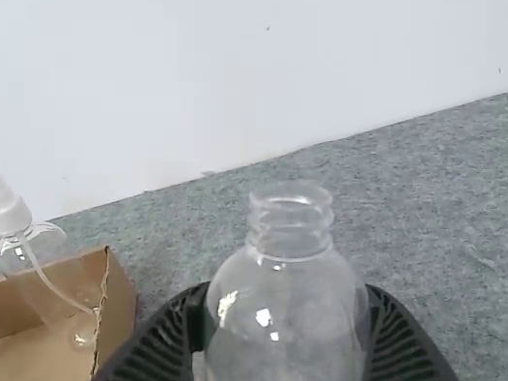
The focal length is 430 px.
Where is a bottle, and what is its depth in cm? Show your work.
Pixel: (288, 323)
Endpoints: (205, 308), (368, 308)
Size in the image = 368 − 205 = 163 px
Physical size ≈ 4.3 cm
Distance = focal length × physical size ÷ size in the image = 430 × 4.3 ÷ 163 = 11.3 cm
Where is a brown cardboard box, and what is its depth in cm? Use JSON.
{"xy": [32, 374], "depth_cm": 30.7}
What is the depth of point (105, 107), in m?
0.412
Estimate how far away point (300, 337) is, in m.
0.107
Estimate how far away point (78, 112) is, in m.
0.410
